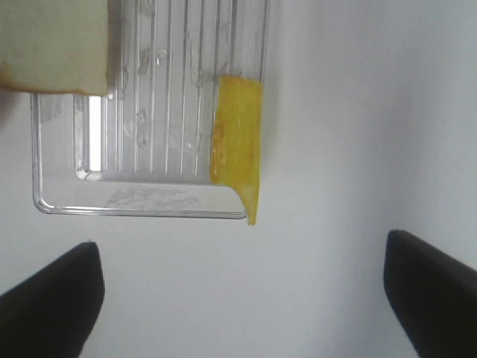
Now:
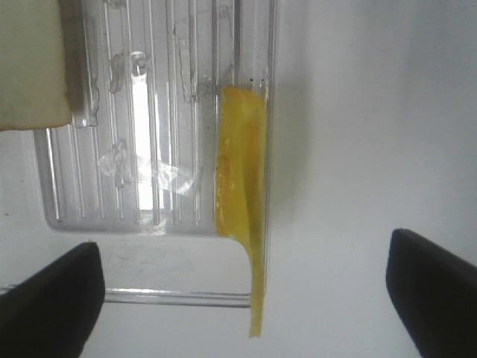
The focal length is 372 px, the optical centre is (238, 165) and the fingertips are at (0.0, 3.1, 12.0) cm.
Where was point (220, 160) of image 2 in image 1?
[216, 128]
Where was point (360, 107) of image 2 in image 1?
[317, 95]
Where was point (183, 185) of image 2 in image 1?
[187, 146]
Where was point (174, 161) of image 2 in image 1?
[181, 128]
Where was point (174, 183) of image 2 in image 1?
[180, 144]
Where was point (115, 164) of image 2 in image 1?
[137, 128]
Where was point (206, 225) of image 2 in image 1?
[201, 176]
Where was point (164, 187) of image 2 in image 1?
[172, 147]
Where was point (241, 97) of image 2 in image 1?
[238, 81]
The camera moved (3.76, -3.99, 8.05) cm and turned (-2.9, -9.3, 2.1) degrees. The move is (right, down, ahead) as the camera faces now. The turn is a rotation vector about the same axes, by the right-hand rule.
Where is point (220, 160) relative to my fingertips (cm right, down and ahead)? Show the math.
In image 1: (216, 128)
Lens distortion: small
Corrected for the turn = (216, 128) rotated by (2.9, 9.3, -2.1) degrees = (275, 108)
Parallax in x = 275 − 220 = 55 px
Pixels from centre = 275 − 238 = 37 px
Depth = (focal length × move right − pixels from centre × move ahead) ÷ parallax = (372 × 3.76 − 37 × 8.05) ÷ 55 = (1398.72 − 297.85) ÷ 55 = 1100.87 ÷ 55 = 20.0 cm
Right of the camera = (x − centre x) × depth ÷ focal length = (220 − 238) × 20.0 ÷ 372 = -1.0 cm
Down from the camera = (y − centre y) × depth ÷ focal length = (160 − 165) × 20.0 ÷ 372 = -0.3 cm
Offset = (right, down, depth) − fingertips = (-1.0, -0.3, 20.0) − (0.0, 3.1, 12.0) = (-1.0, -3.4, 8.0) cm
Would the fingertips close on that exact spot? no
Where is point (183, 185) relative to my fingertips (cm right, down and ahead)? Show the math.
In image 1: (187, 146)
Lens distortion: small
Corrected for the turn = (187, 146) rotated by (2.9, 9.3, -2.1) degrees = (247, 128)
Parallax in x = 247 − 183 = 64 px
Pixels from centre = 247 − 238 = 9 px
Depth = (focal length × move right − pixels from centre × move ahead) ÷ parallax = (372 × 3.76 − 9 × 8.05) ÷ 64 = (1398.72 − 72.45) ÷ 64 = 1326.27 ÷ 64 = 20.7 cm
Right of the camera = (x − centre x) × depth ÷ focal length = (183 − 238) × 20.7 ÷ 372 = -3.1 cm
Down from the camera = (y − centre y) × depth ÷ focal length = (185 − 165) × 20.7 ÷ 372 = 1.1 cm
Offset = (right, down, depth) − fingertips = (-3.1, 1.1, 20.7) − (0.0, 3.1, 12.0) = (-3.1, -2.0, 8.7) cm
Would the fingertips close on that exact spot? no
